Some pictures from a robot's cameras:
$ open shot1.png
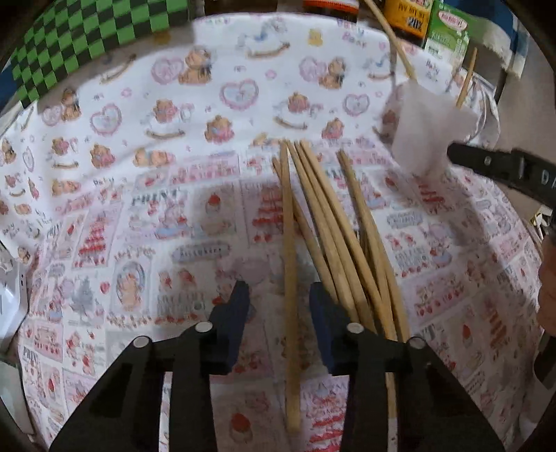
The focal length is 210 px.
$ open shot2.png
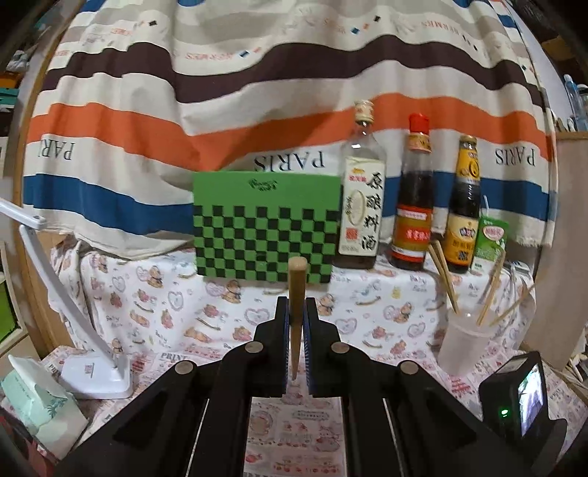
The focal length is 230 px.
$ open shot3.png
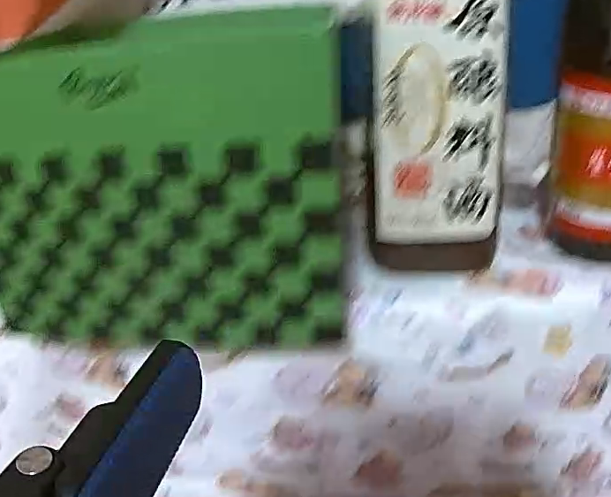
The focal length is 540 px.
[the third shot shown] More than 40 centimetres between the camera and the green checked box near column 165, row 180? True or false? false
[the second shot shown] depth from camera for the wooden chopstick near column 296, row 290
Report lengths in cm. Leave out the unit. 10.0
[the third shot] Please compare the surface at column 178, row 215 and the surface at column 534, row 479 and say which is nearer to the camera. surface at column 178, row 215
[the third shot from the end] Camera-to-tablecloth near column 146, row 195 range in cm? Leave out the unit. 17.9
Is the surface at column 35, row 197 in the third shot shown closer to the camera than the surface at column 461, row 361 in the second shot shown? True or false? true
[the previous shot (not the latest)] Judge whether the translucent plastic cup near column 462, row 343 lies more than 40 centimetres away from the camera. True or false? false
